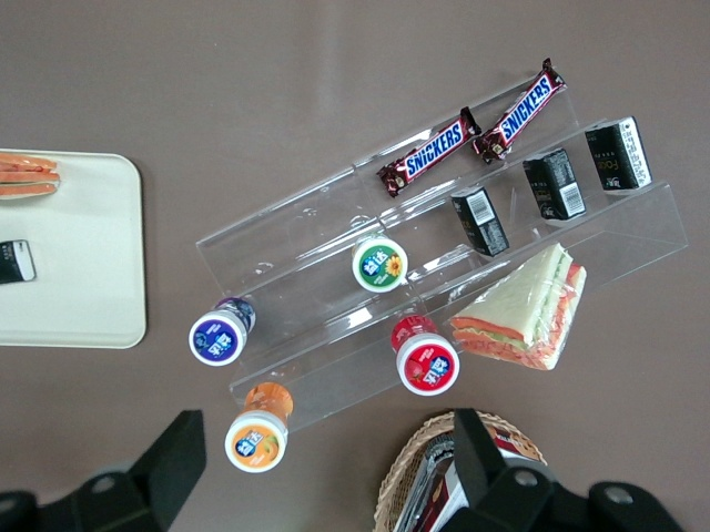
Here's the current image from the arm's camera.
[request] What movement along the gripper's own three axes takes its tips to the green gum at column 379, row 263?
[reply] 28 millimeters to the right, 21 millimeters up, 279 millimeters forward
